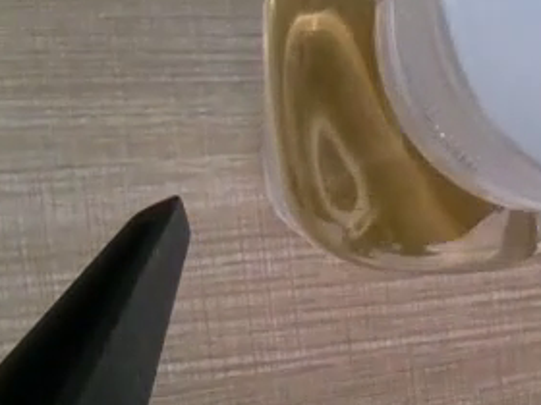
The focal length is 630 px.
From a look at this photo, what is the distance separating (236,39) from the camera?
0.241 m

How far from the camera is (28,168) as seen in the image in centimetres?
23.6

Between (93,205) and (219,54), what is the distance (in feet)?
0.231

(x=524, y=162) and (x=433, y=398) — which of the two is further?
(x=433, y=398)

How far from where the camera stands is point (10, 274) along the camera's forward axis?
233 mm

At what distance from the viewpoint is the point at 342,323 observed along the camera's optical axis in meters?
0.234

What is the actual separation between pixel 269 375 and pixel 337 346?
0.089 feet

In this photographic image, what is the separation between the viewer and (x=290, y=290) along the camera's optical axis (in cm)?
23.4

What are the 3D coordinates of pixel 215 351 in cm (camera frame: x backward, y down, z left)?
(-23.2, 5.4, 1.9)

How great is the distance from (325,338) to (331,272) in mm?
25

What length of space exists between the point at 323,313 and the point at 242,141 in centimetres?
7.0

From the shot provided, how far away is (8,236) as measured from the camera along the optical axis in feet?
0.766

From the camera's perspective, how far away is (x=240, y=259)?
23.5cm

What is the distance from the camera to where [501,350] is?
0.235 m

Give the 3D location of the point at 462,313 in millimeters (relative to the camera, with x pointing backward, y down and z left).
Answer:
(-236, 43, -75)

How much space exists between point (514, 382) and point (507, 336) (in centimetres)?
1.9

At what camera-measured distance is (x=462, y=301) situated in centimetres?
23.6

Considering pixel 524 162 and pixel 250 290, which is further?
pixel 250 290

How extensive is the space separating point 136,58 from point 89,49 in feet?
0.052

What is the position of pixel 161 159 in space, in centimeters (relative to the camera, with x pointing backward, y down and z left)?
(-23.7, -1.5, 3.8)
